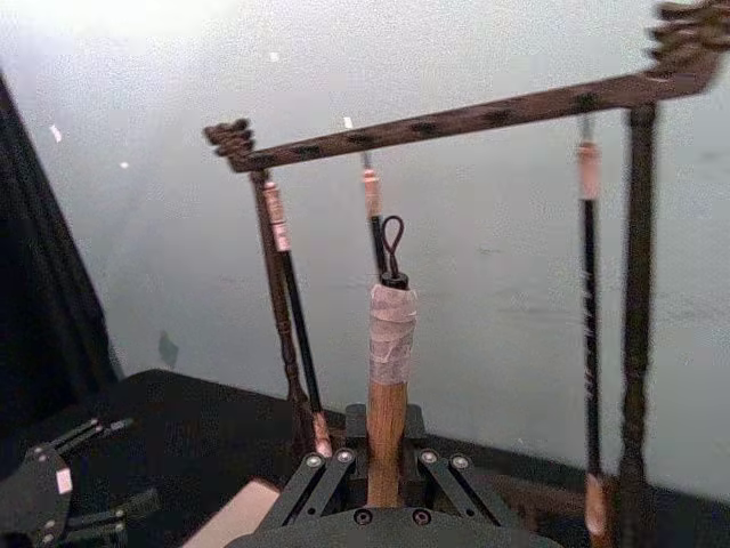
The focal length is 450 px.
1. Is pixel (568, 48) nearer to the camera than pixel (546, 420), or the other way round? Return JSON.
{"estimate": "pixel (568, 48)"}
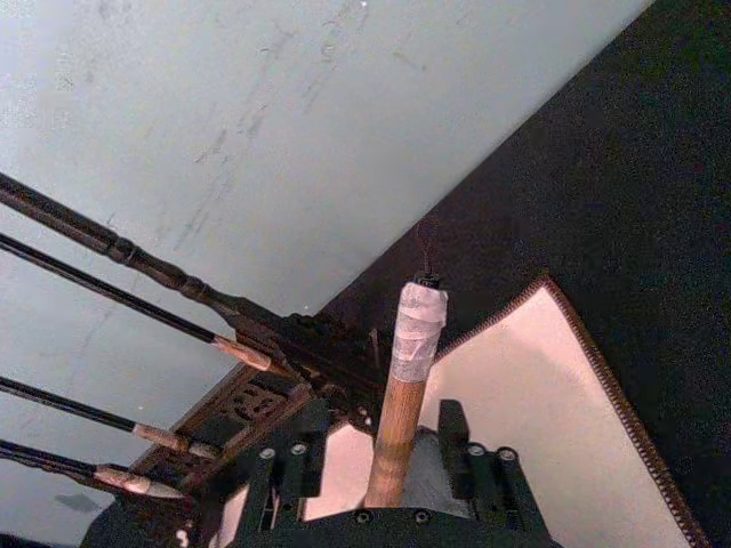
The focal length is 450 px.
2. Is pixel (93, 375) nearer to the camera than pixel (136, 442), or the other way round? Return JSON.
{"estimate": "pixel (93, 375)"}
